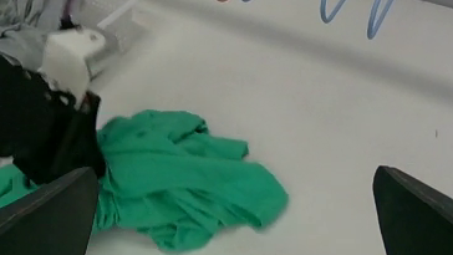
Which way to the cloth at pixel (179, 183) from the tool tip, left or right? left
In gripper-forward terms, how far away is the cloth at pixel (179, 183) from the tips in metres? 0.219
